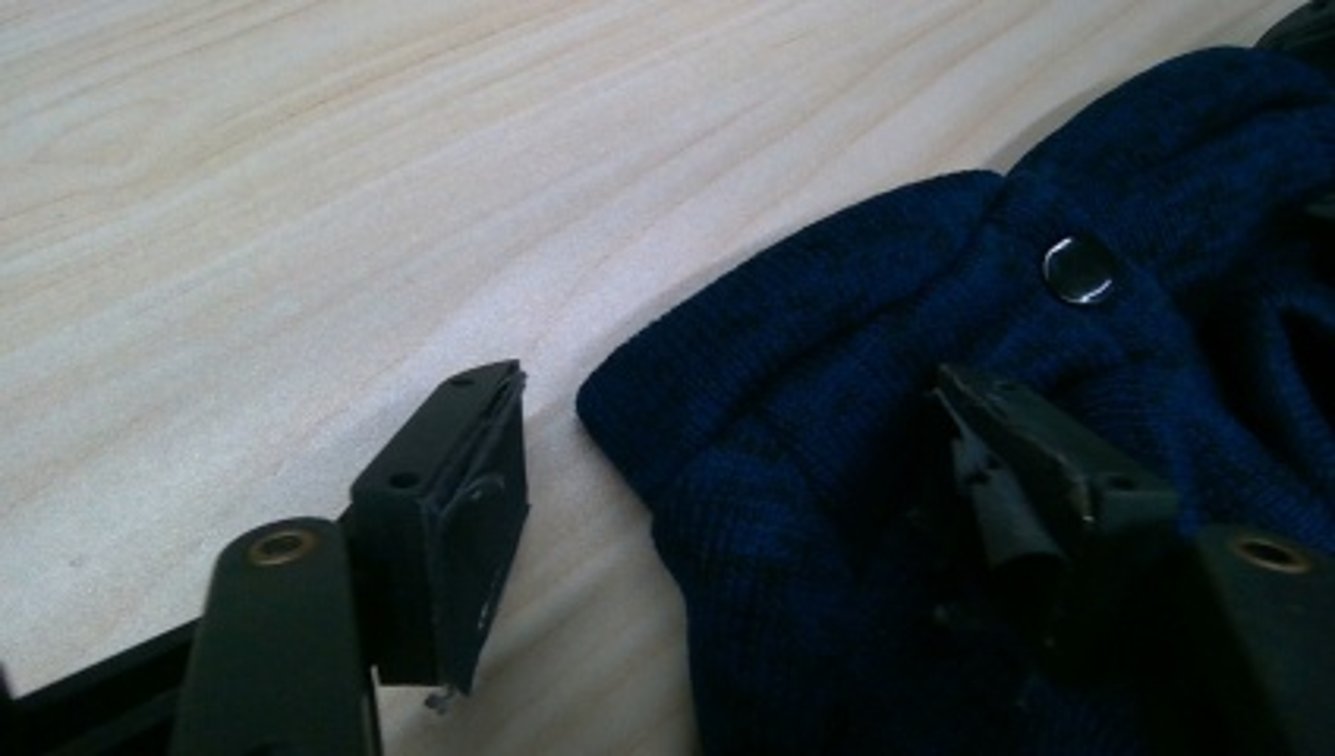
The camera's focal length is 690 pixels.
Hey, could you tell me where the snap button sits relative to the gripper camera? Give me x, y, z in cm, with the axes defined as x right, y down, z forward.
6.2, -1.6, 10.3

